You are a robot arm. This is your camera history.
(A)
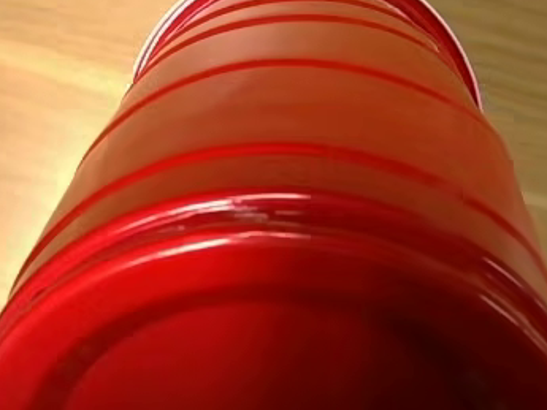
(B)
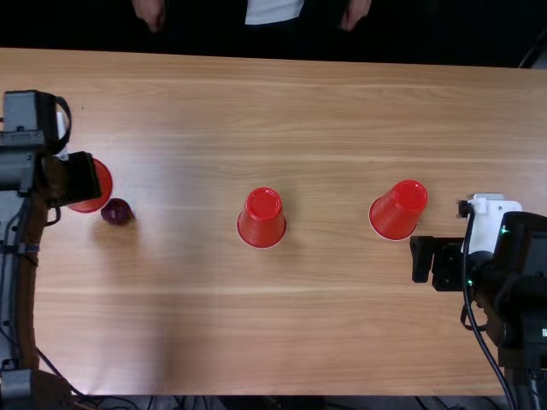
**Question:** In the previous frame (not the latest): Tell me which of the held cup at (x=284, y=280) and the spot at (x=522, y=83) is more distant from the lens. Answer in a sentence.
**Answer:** The more distant is the spot at (x=522, y=83).

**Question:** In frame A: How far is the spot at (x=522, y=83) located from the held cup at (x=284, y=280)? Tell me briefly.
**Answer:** Close to 24.8 centimeters.

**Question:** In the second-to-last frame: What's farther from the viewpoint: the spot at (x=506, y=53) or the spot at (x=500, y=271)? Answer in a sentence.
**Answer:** The more distant is the spot at (x=506, y=53).

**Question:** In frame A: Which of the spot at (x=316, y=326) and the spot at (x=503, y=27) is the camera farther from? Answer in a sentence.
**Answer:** It would be the spot at (x=503, y=27).

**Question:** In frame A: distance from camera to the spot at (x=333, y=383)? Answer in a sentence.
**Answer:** The spot at (x=333, y=383) sits about 5.7 centimeters away.

